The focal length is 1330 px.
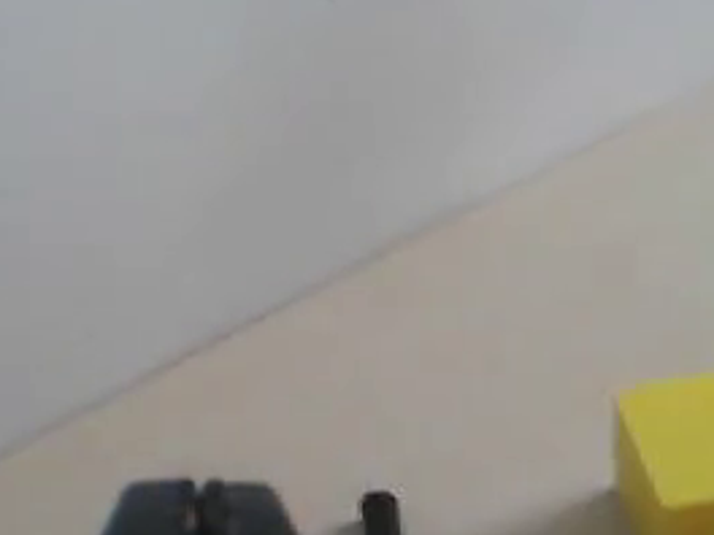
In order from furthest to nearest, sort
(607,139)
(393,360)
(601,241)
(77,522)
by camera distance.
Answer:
(607,139), (601,241), (393,360), (77,522)

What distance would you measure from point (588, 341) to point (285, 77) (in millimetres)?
192

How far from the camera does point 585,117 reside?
753mm

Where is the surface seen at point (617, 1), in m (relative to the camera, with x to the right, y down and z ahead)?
(0.135, -0.139, 0.715)

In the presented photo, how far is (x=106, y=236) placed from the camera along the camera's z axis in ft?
1.999

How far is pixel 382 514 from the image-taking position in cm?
57.5

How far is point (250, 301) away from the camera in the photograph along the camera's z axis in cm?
68.5

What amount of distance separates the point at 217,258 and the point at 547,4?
0.693ft

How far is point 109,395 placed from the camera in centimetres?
66.5

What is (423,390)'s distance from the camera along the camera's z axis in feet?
2.113

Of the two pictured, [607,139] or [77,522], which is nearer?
[77,522]

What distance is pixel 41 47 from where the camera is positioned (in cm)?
53.7

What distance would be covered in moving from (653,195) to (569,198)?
0.139ft

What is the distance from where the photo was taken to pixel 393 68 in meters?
0.653

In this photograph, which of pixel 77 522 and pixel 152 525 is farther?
pixel 77 522

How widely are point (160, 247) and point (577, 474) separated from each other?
0.705 feet

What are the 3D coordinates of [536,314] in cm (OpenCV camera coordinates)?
(8.8, 2.3, 67.3)

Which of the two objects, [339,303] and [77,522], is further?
[339,303]

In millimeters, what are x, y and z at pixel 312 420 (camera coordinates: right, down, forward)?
(-21, 73, 638)

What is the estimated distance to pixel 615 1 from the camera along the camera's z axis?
0.714 m

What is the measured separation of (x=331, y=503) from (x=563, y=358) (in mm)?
135

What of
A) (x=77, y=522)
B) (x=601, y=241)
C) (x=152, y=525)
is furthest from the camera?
(x=601, y=241)

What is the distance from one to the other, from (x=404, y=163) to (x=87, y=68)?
0.649 ft
